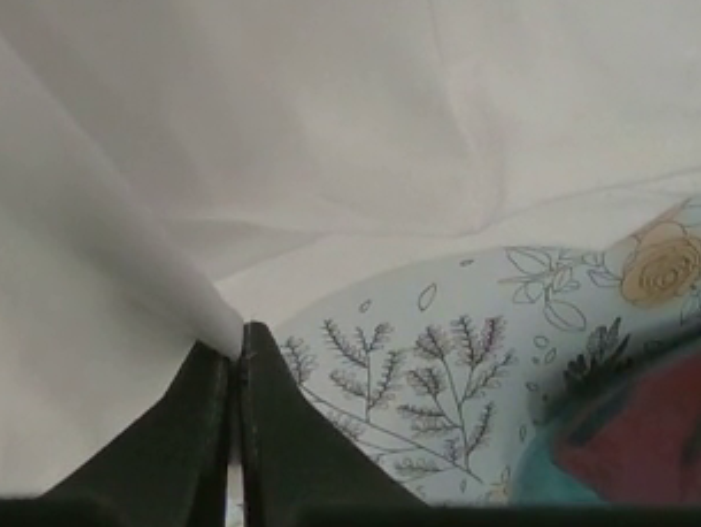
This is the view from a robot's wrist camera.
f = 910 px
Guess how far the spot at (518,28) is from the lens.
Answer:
about 201 millimetres
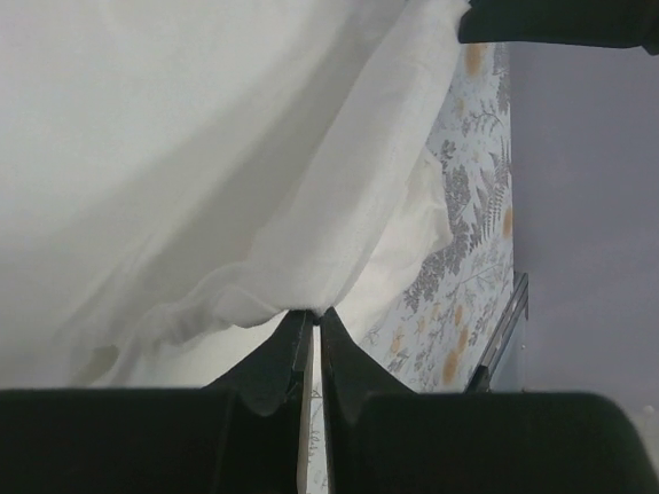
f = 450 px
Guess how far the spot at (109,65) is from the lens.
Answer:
about 147 millimetres
